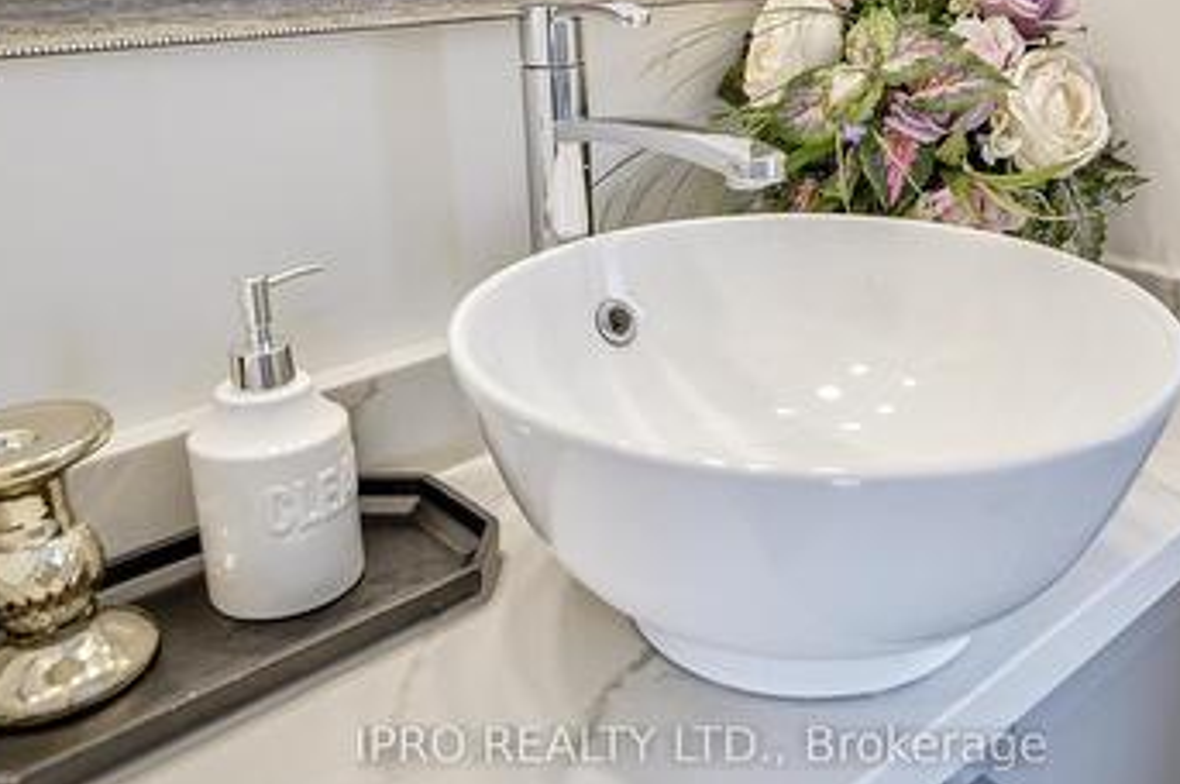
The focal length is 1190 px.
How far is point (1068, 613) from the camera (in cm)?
58.9
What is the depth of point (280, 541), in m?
0.597
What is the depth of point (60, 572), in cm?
54.1
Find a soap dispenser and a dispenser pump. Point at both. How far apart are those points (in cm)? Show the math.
Soap dispenser: pixel (273, 479), depth ≈ 58.8 cm
Dispenser pump: pixel (263, 338), depth ≈ 60.1 cm
Offset in the image plane ≈ 6.9 cm
Depth offset = 60.1 − 58.8 = 1.3 cm
Straight-line distance = √(offset in the image plane² + depth offset²) = √(6.9² + 1.3²) = 7.0 cm
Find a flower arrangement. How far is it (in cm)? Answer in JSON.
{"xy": [934, 77], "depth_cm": 79.1}
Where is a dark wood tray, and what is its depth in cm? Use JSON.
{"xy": [208, 648], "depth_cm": 58.4}
